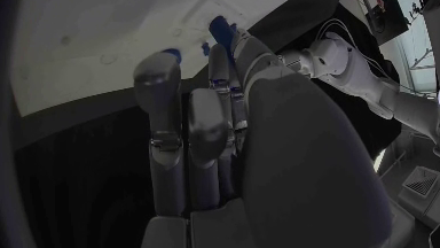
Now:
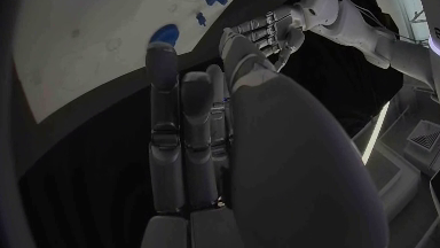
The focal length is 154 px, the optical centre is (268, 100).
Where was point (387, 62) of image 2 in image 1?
[391, 113]
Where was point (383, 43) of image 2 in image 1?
[388, 94]
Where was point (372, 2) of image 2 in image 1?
[376, 49]
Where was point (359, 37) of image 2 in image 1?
[365, 88]
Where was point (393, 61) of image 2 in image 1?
[397, 112]
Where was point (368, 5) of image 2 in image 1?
[373, 53]
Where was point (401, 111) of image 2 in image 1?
[397, 157]
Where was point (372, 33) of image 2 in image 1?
[378, 85]
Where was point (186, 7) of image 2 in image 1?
[191, 34]
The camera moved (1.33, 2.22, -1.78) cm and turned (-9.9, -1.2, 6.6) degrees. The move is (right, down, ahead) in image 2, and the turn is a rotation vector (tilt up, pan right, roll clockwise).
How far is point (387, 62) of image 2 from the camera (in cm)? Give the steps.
In image 1: (391, 113)
Lens distortion: too large to triangulate
Depth by eye: about 44.3 cm
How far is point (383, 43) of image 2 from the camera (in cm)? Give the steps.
In image 1: (388, 94)
Lens distortion: too large to triangulate
Depth by eye: about 43.7 cm
